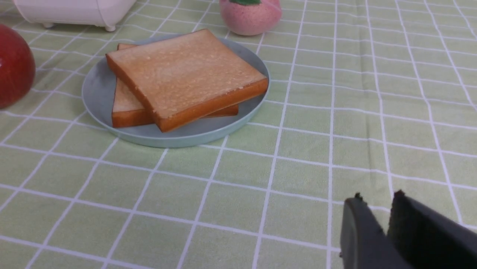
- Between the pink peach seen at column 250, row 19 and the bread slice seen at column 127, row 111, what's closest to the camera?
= bread slice
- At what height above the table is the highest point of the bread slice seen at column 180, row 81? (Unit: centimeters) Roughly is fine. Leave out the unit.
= 4
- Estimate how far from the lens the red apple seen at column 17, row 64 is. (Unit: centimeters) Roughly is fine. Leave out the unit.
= 32
